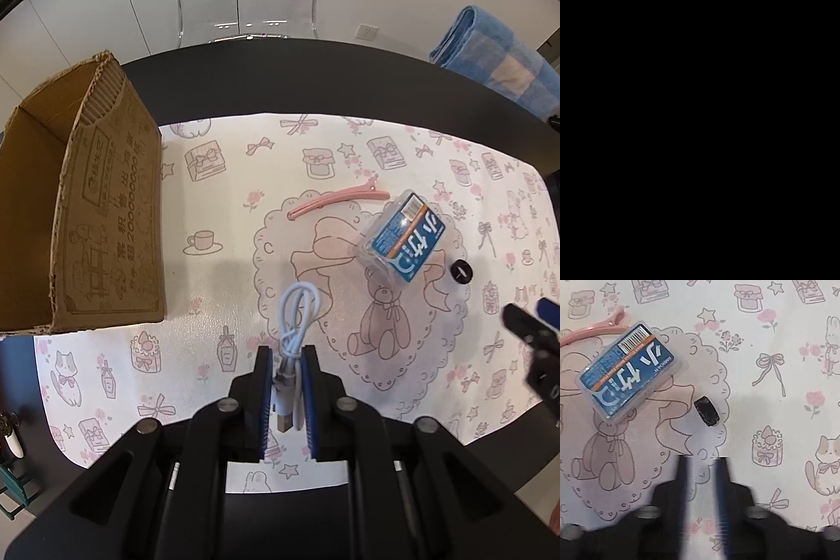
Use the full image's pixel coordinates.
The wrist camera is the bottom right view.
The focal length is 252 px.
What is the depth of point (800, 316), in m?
0.25
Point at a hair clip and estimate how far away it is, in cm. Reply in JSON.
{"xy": [584, 334], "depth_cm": 22.6}
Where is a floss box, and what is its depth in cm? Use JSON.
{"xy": [633, 372], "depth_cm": 20.1}
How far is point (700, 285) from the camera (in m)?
0.25
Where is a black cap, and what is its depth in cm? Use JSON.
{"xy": [707, 411], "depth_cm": 21.7}
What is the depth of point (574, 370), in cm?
22.9
